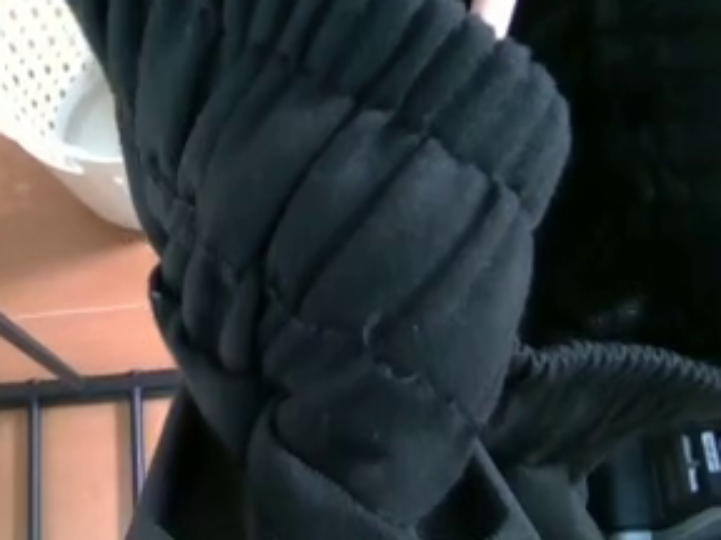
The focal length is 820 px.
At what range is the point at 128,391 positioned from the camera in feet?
4.049

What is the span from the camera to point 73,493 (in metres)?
1.185

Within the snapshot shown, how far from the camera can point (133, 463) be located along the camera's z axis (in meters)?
1.189

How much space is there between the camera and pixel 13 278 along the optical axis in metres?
1.315

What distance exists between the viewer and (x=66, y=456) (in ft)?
3.957

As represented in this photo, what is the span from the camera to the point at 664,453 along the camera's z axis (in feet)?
3.283

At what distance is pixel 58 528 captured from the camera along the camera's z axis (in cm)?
116.6
